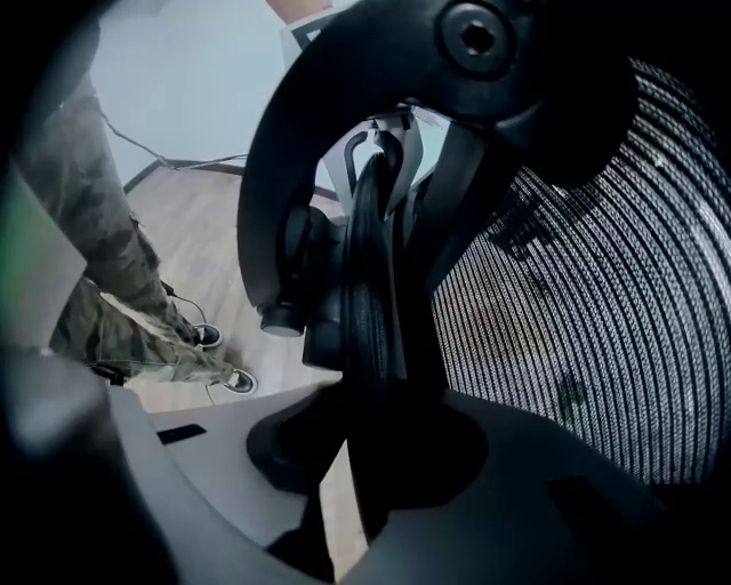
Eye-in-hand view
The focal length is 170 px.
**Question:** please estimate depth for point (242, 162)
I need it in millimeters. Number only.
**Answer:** 1201

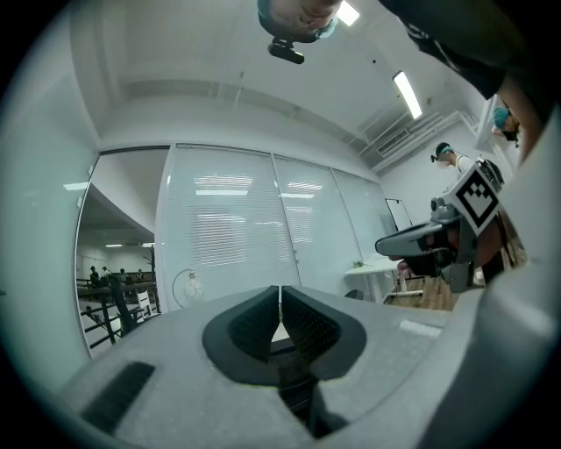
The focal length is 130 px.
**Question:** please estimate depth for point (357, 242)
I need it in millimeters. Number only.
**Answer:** 1652

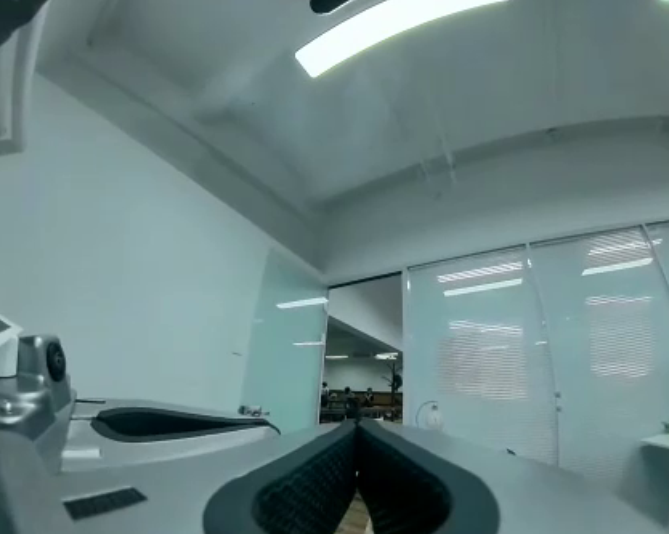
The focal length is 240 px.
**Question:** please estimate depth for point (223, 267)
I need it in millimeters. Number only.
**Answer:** 1809

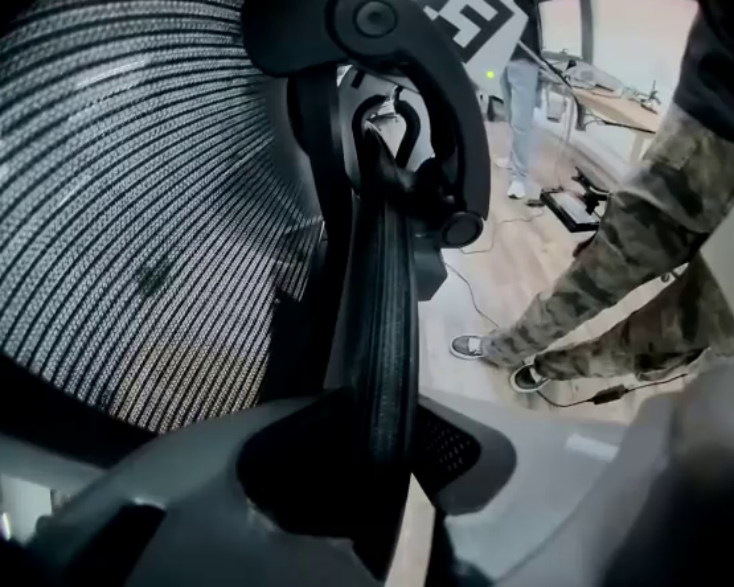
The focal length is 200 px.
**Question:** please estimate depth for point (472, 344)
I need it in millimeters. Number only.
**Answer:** 825

